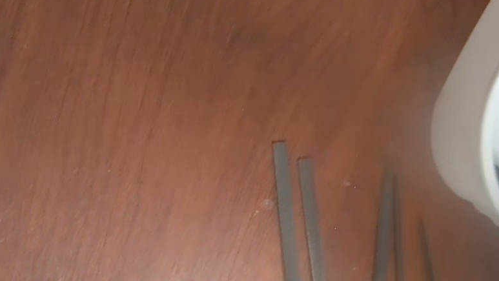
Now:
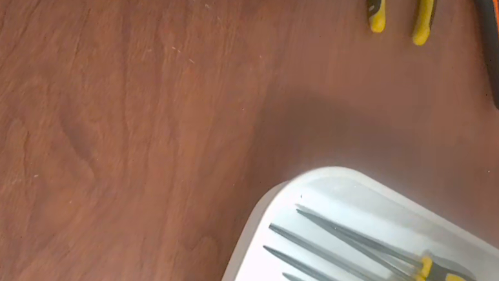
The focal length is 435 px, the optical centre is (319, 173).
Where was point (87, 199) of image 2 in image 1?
out of view
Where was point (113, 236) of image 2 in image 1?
out of view
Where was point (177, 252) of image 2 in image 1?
[414, 11]
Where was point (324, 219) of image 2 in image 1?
out of view
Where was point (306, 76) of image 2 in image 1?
out of view
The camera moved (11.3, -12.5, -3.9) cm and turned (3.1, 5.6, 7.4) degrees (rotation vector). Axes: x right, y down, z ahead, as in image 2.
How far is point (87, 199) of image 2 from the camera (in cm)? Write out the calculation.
Match in image 1: out of view, so can't triangulate
Depth: about 26.6 cm
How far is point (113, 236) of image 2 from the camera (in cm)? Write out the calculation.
Match in image 1: out of view, so can't triangulate
Depth: about 27.2 cm
